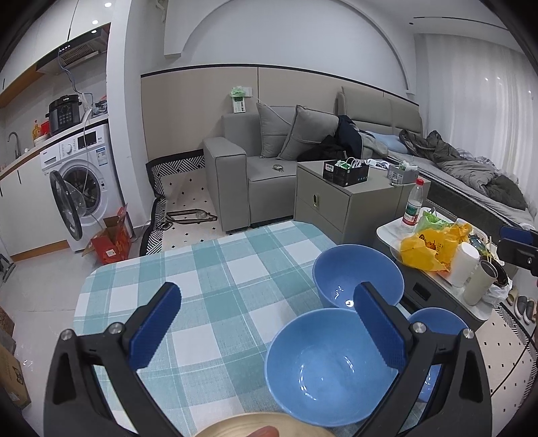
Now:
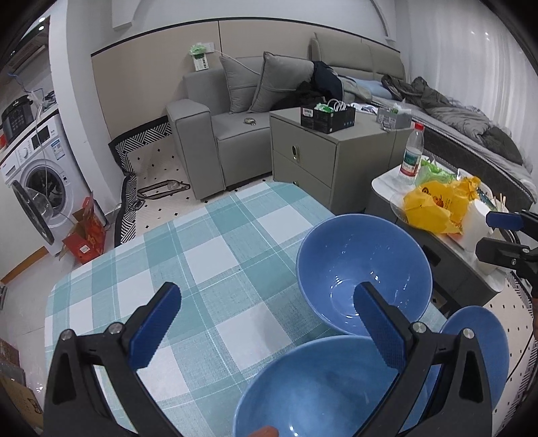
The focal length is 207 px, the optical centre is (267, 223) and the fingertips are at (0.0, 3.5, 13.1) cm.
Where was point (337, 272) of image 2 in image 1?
[340, 284]
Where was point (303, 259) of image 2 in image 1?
[316, 271]
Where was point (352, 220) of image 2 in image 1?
[354, 249]
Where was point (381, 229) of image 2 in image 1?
[375, 258]
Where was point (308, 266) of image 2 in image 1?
[320, 277]
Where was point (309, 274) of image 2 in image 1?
[321, 282]
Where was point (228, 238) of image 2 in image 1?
[261, 257]
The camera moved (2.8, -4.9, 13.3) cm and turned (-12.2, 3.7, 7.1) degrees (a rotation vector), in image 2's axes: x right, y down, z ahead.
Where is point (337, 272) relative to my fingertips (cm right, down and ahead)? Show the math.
Same point in image 1: (340, 284)
Lens distortion: small
Without the rotation = (340, 284) rotated by (12.2, -3.7, -7.1) degrees = (327, 230)
Parallax in y = 230 − 272 = -42 px
Pixels from centre = 230 − 223 = 7 px
Depth = (focal length × move down − pixels from centre × move ahead) ÷ parallax = (207 × (-4.9) − 7 × 13.3) ÷ (-42) = (-1014.3 − 93.1) ÷ (-42) = -1107.4 ÷ (-42) = 26.4 cm
Right of the camera ≈ 9.5 cm
Down from the camera ≈ 6.5 cm
Offset = (right, down, depth) − fingertips = (9.5, 6.5, 26.4) − (0.0, 3.5, 13.1) = (9.5, 3.0, 13.3) cm
Is that point where the fingertips would close? no
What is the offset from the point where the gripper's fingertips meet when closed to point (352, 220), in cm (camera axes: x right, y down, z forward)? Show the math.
Same point in image 1: (354, 249)
Lens distortion: too large to triangulate
Estimated depth ≈ 26.5 cm
Right of the camera ≈ 11.6 cm
Down from the camera ≈ -0.4 cm
Offset = (right, down, depth) − fingertips = (11.6, -0.4, 26.5) − (0.0, 3.5, 13.1) = (11.6, -3.9, 13.4) cm
Is that point where the fingertips would close? no
